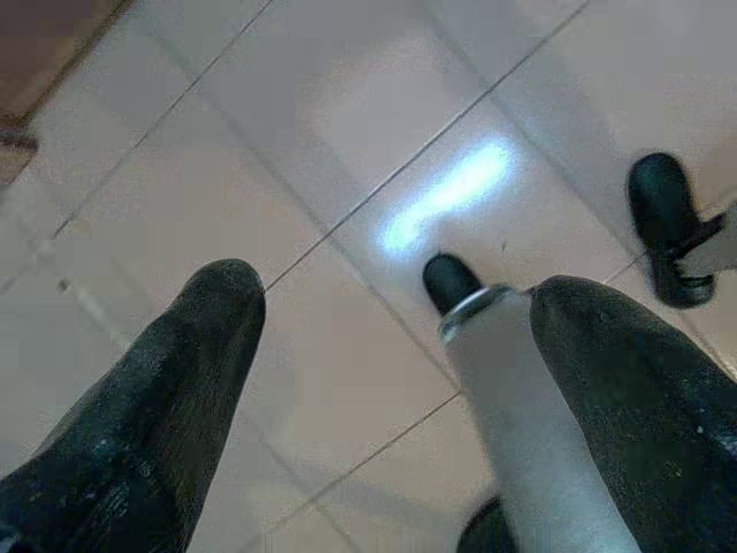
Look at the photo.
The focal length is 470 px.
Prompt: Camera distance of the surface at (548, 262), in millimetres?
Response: The depth is 613 mm.

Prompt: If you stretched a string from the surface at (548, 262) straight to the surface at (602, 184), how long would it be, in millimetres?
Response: It comes to 120 mm.

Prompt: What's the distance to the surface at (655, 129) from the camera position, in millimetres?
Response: Depth: 574 mm.

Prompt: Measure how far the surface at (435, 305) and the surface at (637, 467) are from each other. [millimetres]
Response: Just about 586 mm.

